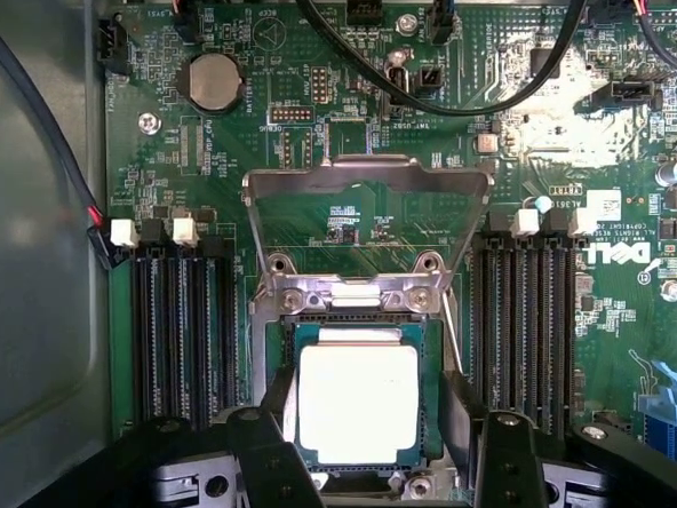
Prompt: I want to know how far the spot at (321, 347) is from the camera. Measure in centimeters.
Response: 15.9 centimeters

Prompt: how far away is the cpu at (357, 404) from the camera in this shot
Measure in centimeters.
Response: 16.0 centimeters

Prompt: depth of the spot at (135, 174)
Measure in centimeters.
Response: 16.5 centimeters

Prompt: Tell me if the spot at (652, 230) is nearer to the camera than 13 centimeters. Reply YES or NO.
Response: NO

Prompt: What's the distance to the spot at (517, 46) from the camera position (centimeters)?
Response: 16.8 centimeters

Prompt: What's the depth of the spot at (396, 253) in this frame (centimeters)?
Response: 16.8 centimeters

